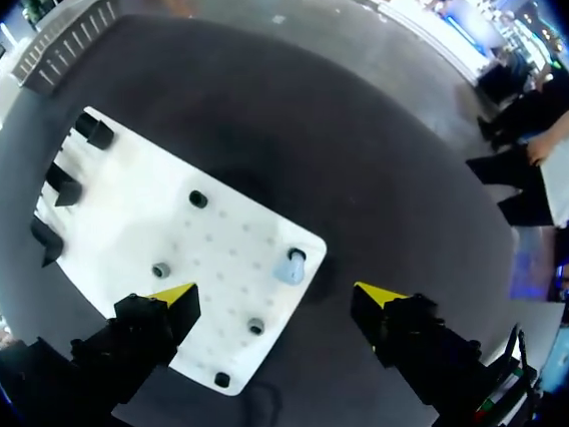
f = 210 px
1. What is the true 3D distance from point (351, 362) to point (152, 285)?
18.0 centimetres
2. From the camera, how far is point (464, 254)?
17.8 centimetres
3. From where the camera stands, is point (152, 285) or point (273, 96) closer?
Point (152, 285)
